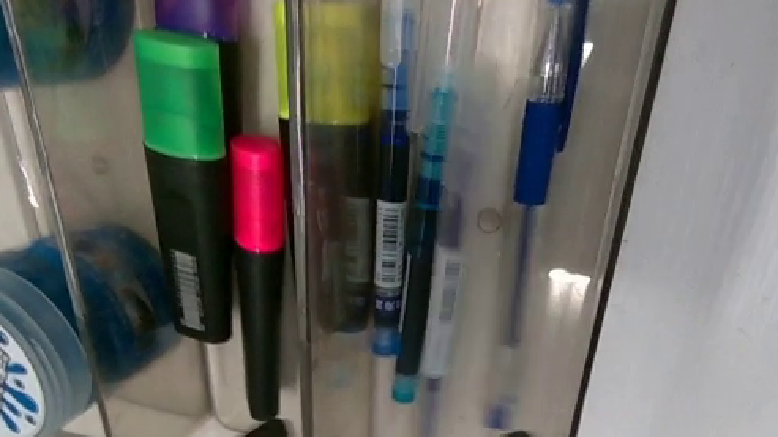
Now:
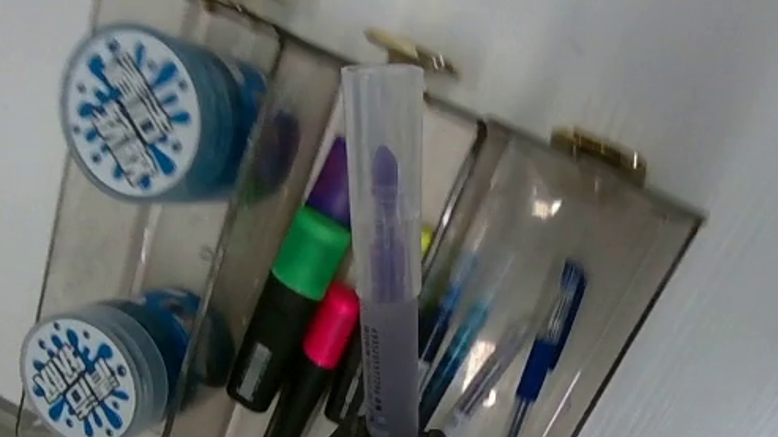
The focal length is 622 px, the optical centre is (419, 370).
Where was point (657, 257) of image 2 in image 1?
out of view
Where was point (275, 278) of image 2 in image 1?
[152, 151]
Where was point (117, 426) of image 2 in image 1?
[34, 409]
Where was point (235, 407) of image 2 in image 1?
[204, 345]
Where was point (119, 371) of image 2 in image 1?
[0, 339]
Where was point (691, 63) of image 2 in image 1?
out of view
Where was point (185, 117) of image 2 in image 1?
out of view
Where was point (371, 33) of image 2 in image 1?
out of view
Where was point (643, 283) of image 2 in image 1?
out of view
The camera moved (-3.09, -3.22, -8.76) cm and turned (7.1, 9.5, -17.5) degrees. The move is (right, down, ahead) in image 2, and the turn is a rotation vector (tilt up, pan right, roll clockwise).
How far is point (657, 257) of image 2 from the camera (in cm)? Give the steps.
In image 1: out of view, so can't triangulate
Depth by eye ≈ 26.4 cm
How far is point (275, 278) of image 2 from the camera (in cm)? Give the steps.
In image 1: (152, 151)
Lens distortion: small
Corrected for the turn = (152, 151) rotated by (-7.1, -9.5, 17.5) degrees = (109, 133)
Shift in x = 109 - 275 = -166 px
Pixels from centre = 109 - 419 = -310 px
Depth = (focal length × move right - pixels from centre × move ahead) / shift = (622 × (-3.09) - (-310) × (-8.76)) / (-166) = (-1921.98 - 2715.6) / (-166) = -4637.58 / (-166) = 27.9 cm
